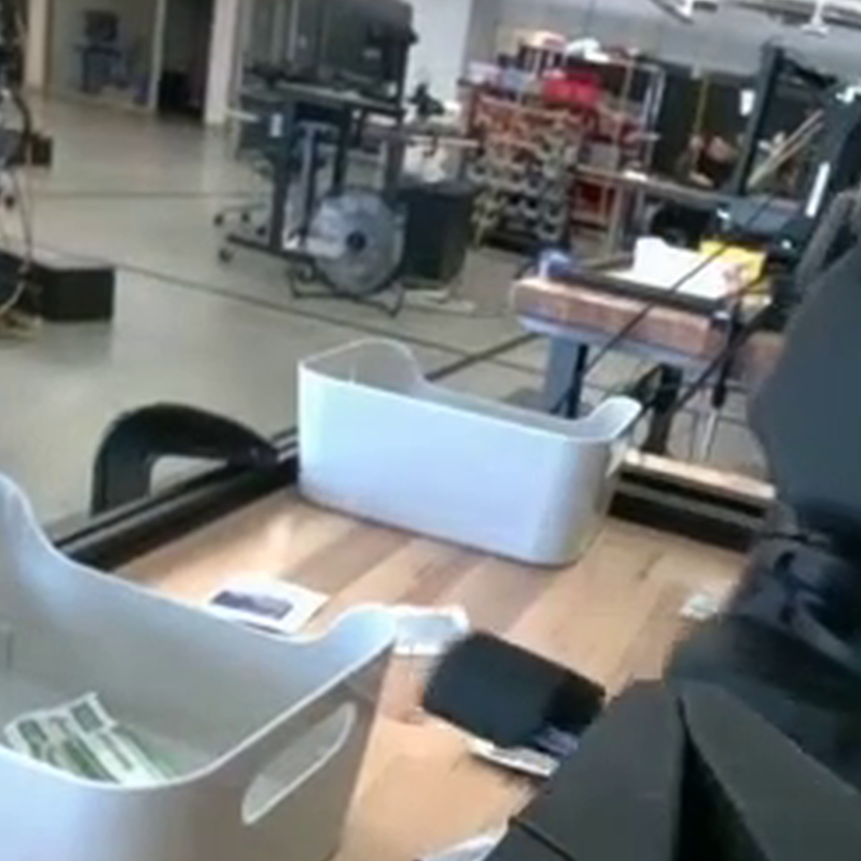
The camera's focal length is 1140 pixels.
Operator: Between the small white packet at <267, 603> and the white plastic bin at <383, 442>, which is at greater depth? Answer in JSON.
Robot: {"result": "white plastic bin"}
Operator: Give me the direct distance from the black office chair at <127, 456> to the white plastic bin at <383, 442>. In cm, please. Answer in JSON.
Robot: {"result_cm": 14.5}
